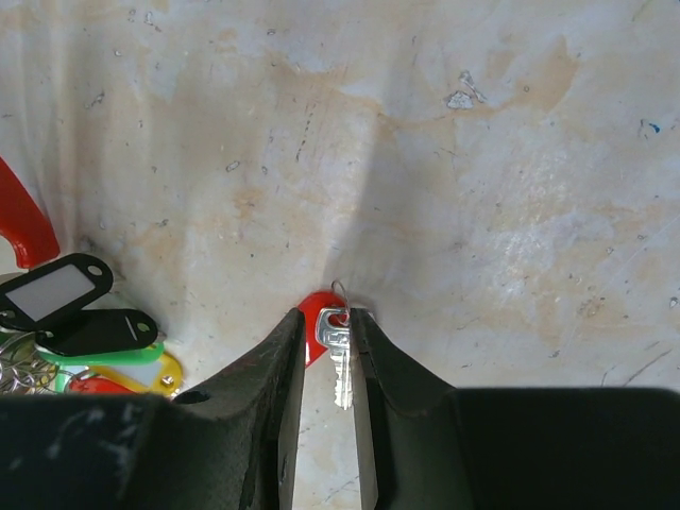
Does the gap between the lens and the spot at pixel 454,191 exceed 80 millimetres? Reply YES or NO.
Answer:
YES
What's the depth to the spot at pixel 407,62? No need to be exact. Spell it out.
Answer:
One hundred thirty-five millimetres
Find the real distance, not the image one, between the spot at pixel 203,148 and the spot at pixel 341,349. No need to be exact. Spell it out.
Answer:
Ninety-eight millimetres
